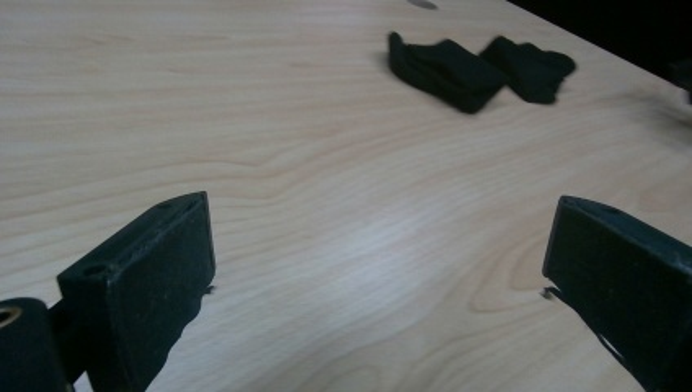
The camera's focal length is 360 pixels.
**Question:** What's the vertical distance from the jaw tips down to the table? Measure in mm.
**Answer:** 48 mm

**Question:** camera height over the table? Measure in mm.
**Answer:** 128 mm

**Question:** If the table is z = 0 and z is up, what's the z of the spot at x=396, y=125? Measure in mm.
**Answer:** 0 mm

